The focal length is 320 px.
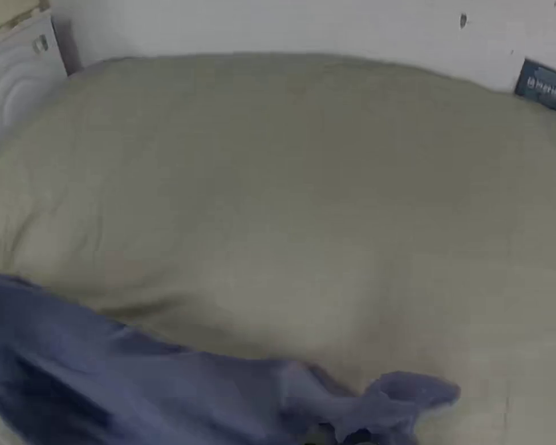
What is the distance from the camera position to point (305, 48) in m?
1.008

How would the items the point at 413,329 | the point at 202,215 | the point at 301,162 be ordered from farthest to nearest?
the point at 301,162 → the point at 202,215 → the point at 413,329

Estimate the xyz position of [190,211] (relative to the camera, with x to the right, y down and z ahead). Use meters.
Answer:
(-0.121, -0.017, 0.445)

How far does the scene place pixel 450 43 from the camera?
825 mm

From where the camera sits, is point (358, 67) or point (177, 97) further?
point (358, 67)

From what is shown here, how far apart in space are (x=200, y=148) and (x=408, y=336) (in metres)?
0.451

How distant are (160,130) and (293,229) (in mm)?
397

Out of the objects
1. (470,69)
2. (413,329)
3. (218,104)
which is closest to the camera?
(413,329)

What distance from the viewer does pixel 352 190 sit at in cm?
44.8

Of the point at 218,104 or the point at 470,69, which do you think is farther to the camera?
the point at 470,69

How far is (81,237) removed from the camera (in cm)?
44.0

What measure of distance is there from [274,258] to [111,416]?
0.240 metres

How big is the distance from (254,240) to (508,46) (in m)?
0.981

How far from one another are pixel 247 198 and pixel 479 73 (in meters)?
0.892

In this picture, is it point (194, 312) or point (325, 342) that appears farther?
point (194, 312)

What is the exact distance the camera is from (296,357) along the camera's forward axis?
289mm

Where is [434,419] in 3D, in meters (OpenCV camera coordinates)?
(0.137, 0.175, 0.228)

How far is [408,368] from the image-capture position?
0.266m

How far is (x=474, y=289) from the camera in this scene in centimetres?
31.7

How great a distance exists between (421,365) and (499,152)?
1.528 ft

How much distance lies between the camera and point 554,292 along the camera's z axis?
29.6cm

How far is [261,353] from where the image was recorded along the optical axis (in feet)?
0.970

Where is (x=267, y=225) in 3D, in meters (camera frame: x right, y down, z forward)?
(-0.013, 0.003, 0.413)
